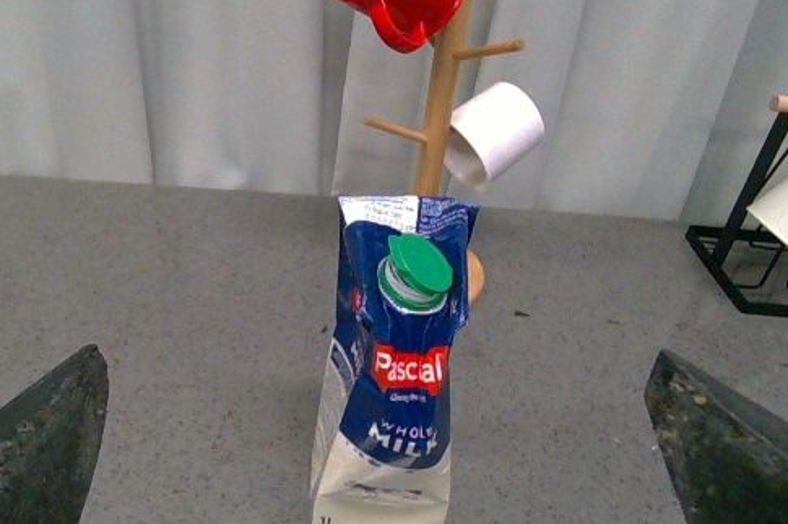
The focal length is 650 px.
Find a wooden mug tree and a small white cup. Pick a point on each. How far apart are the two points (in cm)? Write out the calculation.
Wooden mug tree: at (450, 39), depth ≈ 46.8 cm
Small white cup: at (497, 127), depth ≈ 51.2 cm
Gap across the image ≈ 7.2 cm
Depth gap = 51.2 - 46.8 = 4.4 cm
Straight-line distance = √(gap across the image² + depth gap²) = √(7.2² + 4.4²) = 8.4 cm
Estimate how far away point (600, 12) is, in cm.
60.8
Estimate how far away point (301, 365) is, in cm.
49.4
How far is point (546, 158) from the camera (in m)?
0.69
